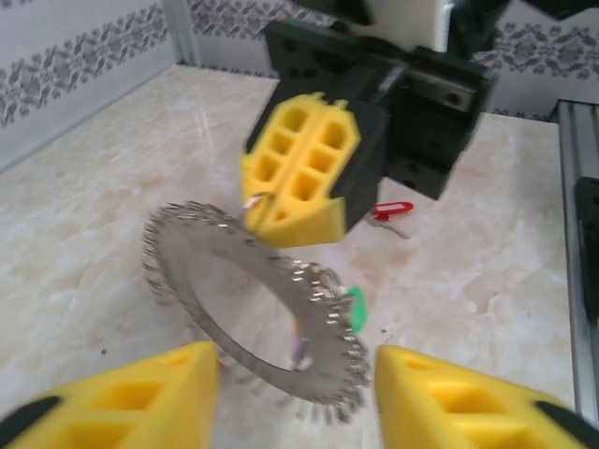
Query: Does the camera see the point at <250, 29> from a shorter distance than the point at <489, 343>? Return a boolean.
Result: False
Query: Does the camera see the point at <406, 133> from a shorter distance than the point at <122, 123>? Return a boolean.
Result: True
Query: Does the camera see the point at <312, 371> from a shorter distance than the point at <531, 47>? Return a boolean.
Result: True
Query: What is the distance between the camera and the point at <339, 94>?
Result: 147 millimeters.
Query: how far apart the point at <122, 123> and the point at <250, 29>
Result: 327 millimeters.
